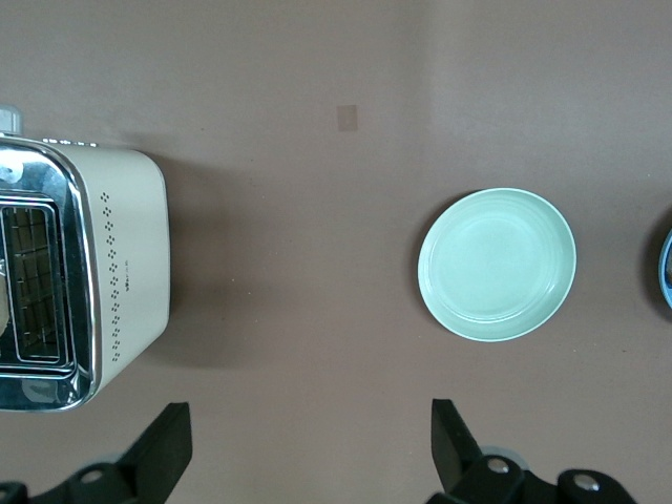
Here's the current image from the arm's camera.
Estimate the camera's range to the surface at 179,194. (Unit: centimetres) 51.1 centimetres
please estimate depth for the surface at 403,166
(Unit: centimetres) 50.5 centimetres
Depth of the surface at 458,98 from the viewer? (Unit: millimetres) 487 millimetres
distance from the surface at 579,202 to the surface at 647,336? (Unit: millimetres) 218 millimetres
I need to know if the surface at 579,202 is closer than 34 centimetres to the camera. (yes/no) no
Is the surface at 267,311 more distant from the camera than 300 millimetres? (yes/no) yes
